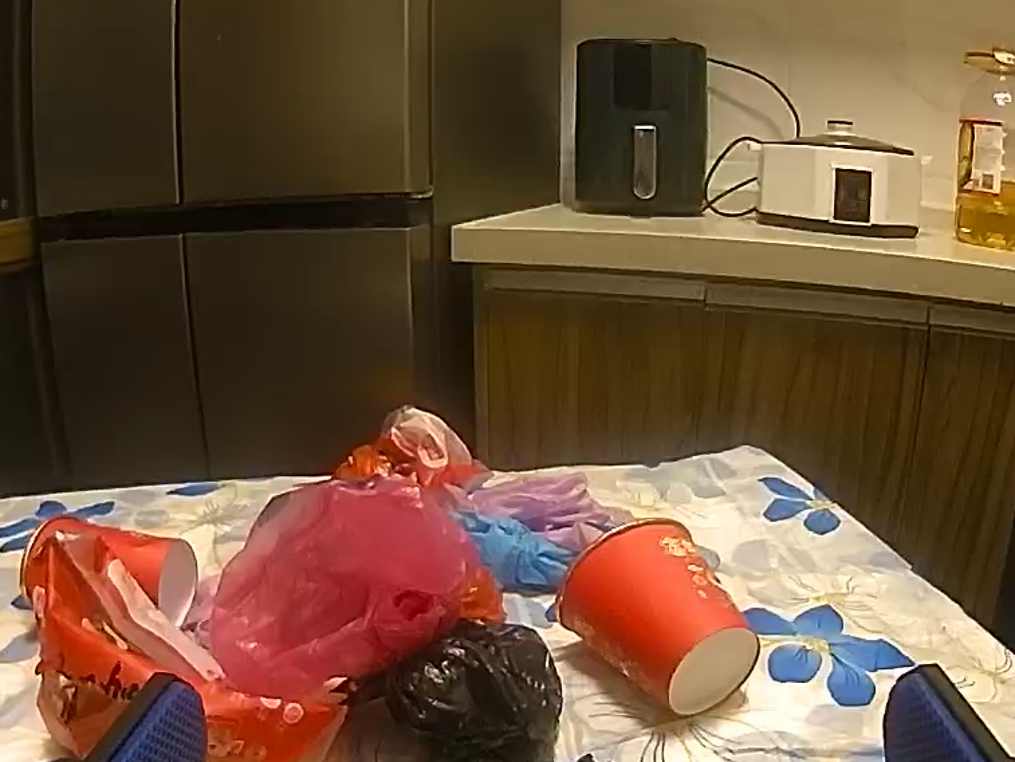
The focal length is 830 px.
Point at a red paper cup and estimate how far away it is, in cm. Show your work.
Pixel: (645, 603)
Endpoints: (589, 546), (746, 678)
Span in pixels = √((746 - 589)² + (678 - 546)²) = 205 px
Actual span ≈ 9.9 cm
Distance from the camera = focal length × actual span / span in pixels = 830 × 9.9 / 205 = 40.1 cm
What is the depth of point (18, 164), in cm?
116.2
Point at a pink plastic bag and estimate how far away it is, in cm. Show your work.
Pixel: (346, 578)
Endpoints: (292, 492), (376, 670)
Span in pixels = √((376 - 292)² + (670 - 492)²) = 197 px
Actual span ≈ 7.9 cm
Distance from the camera = focal length × actual span / span in pixels = 830 × 7.9 / 197 = 33.3 cm
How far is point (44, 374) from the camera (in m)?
1.302
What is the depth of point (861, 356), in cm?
100.9
